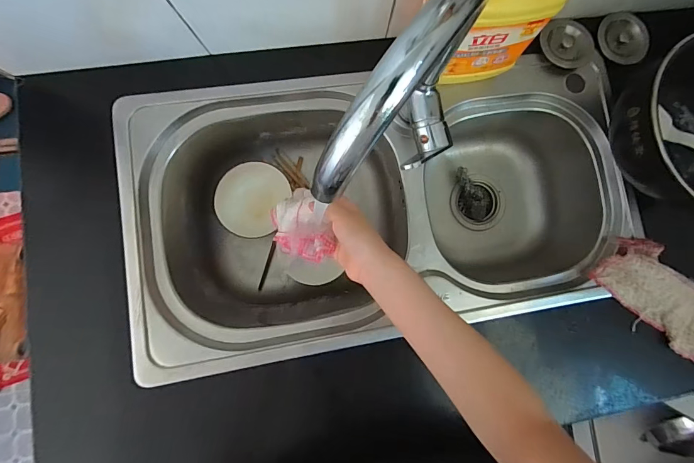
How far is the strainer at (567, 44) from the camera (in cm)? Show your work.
Opposite edges: (539, 44), (594, 44)
Real size ≈ 8.3 cm
Apparent size = 594 - 539 = 55 px
Focal length ≈ 380 px
Distance from the camera = focal length * real size / apparent size = 380 * 8.3 / 55 = 57.3 cm
